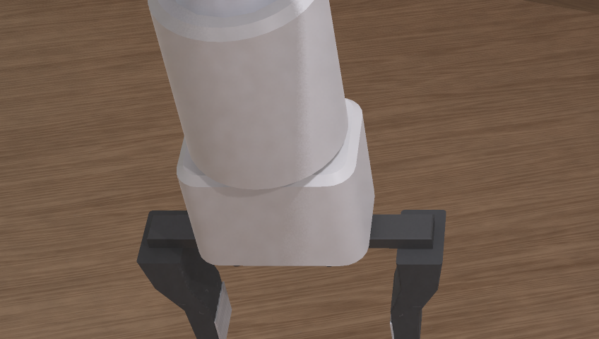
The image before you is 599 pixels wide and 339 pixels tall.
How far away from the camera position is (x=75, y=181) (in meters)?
2.796

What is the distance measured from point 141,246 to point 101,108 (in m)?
2.547

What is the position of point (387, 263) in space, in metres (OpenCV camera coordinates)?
(0.149, 0.159, 2.517)

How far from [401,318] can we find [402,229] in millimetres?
42

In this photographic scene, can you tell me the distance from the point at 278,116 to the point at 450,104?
8.587 feet

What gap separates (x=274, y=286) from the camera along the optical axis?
96.79 inches

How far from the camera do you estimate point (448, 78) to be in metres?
3.179

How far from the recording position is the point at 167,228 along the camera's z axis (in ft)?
1.818

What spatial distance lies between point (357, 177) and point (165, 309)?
192.6cm

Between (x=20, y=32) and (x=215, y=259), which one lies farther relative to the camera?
(x=20, y=32)

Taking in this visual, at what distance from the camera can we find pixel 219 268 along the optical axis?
2.513m

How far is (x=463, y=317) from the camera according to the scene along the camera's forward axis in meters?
2.368

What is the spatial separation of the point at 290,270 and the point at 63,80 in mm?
933

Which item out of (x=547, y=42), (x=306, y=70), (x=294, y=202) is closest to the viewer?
(x=306, y=70)

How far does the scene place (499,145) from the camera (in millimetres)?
2895

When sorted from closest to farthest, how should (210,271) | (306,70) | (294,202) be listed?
(306,70)
(294,202)
(210,271)

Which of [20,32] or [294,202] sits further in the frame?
[20,32]

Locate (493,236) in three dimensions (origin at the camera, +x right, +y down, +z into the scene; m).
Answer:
(0.338, 0.117, 2.590)

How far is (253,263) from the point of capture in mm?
531

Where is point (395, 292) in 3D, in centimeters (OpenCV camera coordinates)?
(3.6, 4.6, 55.8)

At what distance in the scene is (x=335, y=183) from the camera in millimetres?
496

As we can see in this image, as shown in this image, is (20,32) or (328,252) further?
(20,32)

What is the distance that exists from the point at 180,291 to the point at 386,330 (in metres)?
1.795
